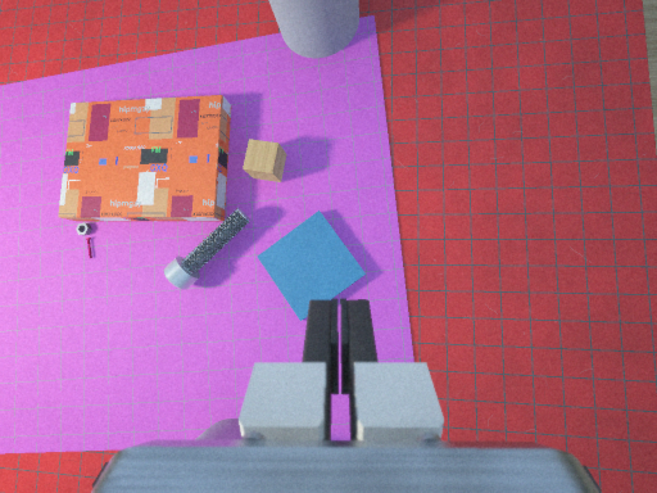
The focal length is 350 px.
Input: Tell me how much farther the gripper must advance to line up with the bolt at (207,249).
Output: ~0.206 m
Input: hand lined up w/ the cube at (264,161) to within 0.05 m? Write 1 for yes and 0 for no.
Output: 0
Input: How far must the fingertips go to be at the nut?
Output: ~0.380 m
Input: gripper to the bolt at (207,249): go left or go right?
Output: left
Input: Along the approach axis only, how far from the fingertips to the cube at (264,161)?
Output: ~0.238 m
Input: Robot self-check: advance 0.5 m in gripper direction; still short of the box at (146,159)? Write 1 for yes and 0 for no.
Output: 0
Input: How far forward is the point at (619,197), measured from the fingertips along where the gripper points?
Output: ~0.212 m
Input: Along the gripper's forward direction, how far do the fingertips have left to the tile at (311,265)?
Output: ~0.197 m
